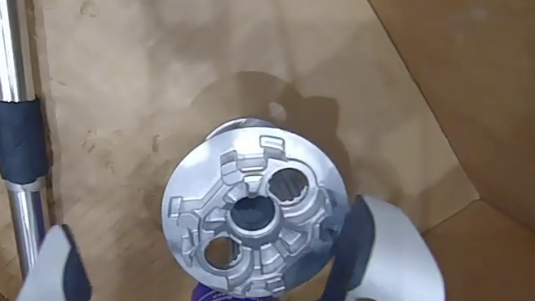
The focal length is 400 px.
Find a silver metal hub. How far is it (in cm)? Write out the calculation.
Position in the image: (254, 207)
Edges: (220, 288), (285, 130)
Apparent size = sqrt((285 - 220)^2 + (288 - 130)^2) = 171 px
Actual size ≈ 5.5 cm
Depth = focal length * actual size / apparent size = 400 * 5.5 / 171 = 12.9 cm
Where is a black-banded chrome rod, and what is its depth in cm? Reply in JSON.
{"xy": [19, 132], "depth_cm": 15.4}
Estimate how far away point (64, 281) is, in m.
0.10
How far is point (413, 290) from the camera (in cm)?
8.2
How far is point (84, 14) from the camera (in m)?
0.15
